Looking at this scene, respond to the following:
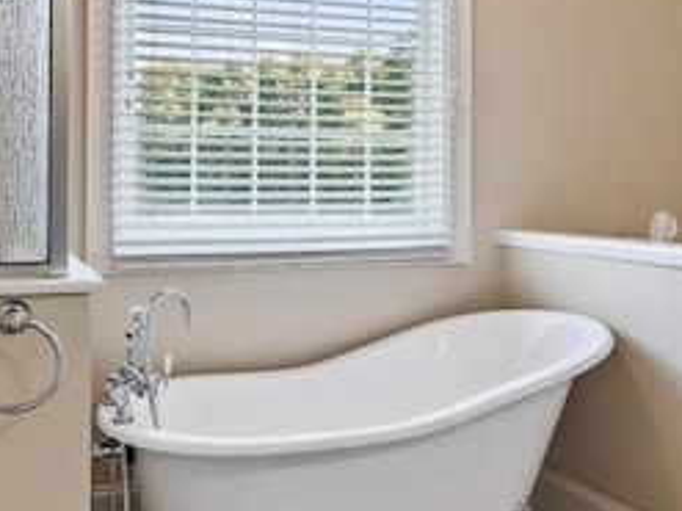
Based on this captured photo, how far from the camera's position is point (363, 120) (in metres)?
2.92

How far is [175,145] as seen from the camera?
2.63 meters

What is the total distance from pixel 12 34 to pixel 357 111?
1.57m

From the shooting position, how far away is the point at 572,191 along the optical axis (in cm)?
330

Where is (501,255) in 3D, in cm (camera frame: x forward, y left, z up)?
(318, -57, 1)

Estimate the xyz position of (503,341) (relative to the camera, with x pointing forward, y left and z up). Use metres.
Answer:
(2.85, -0.51, -0.27)

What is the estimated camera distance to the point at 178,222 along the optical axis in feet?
8.67

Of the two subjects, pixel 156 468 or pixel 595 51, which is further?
pixel 595 51

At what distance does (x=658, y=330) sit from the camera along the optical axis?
2.51 metres

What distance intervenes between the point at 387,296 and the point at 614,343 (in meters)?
0.74

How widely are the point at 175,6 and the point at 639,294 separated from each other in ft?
5.35

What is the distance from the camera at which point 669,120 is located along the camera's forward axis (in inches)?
137

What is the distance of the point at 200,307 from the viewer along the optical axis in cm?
268

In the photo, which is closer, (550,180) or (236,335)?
(236,335)

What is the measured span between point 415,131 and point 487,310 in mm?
706

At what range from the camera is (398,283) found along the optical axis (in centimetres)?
301

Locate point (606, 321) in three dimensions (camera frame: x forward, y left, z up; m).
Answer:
(2.71, -0.80, -0.19)

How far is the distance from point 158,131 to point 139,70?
0.20 meters

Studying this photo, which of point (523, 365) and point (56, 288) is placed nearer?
point (56, 288)

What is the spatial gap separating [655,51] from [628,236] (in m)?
0.73

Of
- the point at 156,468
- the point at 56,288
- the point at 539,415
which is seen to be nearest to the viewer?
the point at 56,288

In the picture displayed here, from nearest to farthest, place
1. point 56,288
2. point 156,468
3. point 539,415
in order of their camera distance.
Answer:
point 56,288 → point 156,468 → point 539,415

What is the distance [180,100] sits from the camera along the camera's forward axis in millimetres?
2621
